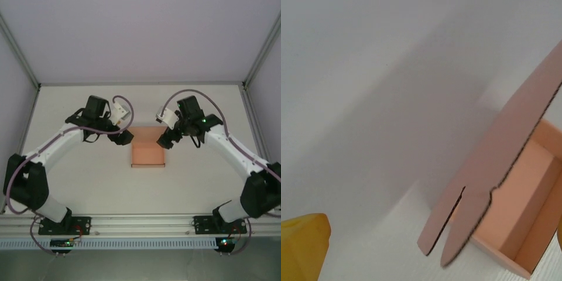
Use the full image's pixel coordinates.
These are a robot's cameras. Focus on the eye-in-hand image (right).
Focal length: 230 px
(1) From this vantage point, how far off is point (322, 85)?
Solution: 28.3 cm.
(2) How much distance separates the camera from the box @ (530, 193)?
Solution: 24.9 cm.
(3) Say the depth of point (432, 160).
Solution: 26.3 cm.
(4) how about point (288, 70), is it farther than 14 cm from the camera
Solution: Yes.
